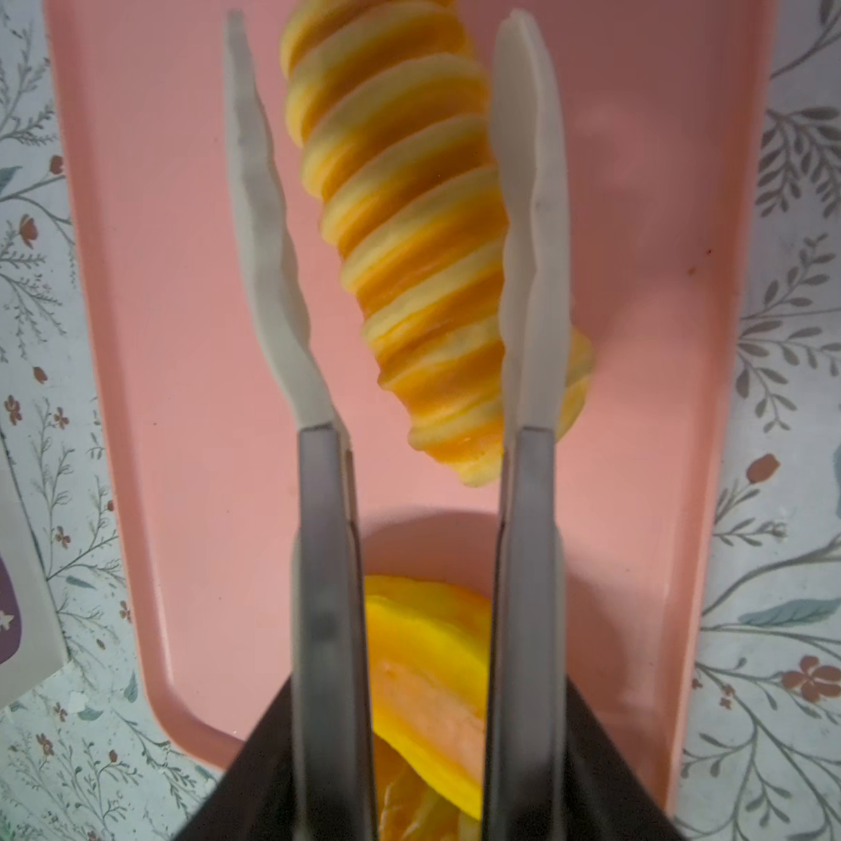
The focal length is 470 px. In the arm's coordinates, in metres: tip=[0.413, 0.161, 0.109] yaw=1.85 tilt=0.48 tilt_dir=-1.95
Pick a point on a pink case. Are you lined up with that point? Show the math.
Pink case: pixel (661, 68)
Going straight down, the gripper lands at: (424, 677)
Gap right in the image ~ 0.039 m
Gap up in the image ~ 0.132 m
Image right, in the arm's axes = (cos(yaw), sin(yaw)) = (cos(1.85), sin(1.85)) = (-0.276, 0.961)
Image up, in the arm's axes = (-sin(yaw), cos(yaw)) = (-0.961, -0.276)
Move = gap right * image right + gap up * image up = 0.039 * (-0.276, 0.961) + 0.132 * (-0.961, -0.276) = (-0.138, 0.001) m
Target = tip + move = (0.413, 0.161) + (-0.138, 0.001) = (0.275, 0.162) m
Distance to move = sqrt((-0.138)**2 + 0.001**2) = 0.138 m
Lined up (within 0.02 m)? 0.138 >= 0.02, so no
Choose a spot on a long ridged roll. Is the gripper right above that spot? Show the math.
Long ridged roll: pixel (390, 89)
Going straight down, the gripper lands at: (424, 677)
Gap right in the image ~ -0.022 m
Gap up in the image ~ 0.117 m
Image right, in the arm's axes = (cos(yaw), sin(yaw)) = (cos(1.85), sin(1.85)) = (-0.276, 0.961)
Image up, in the arm's axes = (-sin(yaw), cos(yaw)) = (-0.961, -0.276)
Move = gap right * image right + gap up * image up = -0.022 * (-0.276, 0.961) + 0.117 * (-0.961, -0.276) = (-0.106, -0.053) m
Target = tip + move = (0.413, 0.161) + (-0.106, -0.053) = (0.307, 0.108) m
Distance to move = sqrt((-0.106)**2 + (-0.053)**2) = 0.119 m
Lined up (within 0.02 m)? 0.119 >= 0.02, so no
